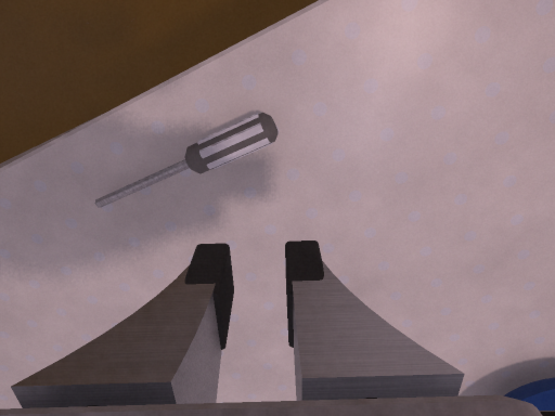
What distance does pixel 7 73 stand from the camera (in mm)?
790

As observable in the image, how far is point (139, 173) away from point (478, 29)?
0.616 feet

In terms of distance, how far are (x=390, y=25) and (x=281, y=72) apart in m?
0.055

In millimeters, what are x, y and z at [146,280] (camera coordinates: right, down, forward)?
(-87, 48, 237)

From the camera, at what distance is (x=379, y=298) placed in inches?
9.48

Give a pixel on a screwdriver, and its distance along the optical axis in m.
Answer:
(210, 153), 0.178 m

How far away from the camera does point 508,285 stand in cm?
23.4

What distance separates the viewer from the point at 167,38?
0.753m

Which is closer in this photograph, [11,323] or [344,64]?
[344,64]

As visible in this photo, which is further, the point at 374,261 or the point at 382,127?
the point at 374,261

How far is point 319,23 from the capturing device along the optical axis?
0.544 feet

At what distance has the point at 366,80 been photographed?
17.7cm

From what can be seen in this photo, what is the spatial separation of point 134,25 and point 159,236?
0.694m

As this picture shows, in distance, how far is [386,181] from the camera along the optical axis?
0.661ft

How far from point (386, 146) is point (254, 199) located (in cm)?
8.0

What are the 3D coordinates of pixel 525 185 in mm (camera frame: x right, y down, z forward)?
(140, -13, 201)

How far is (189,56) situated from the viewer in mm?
768
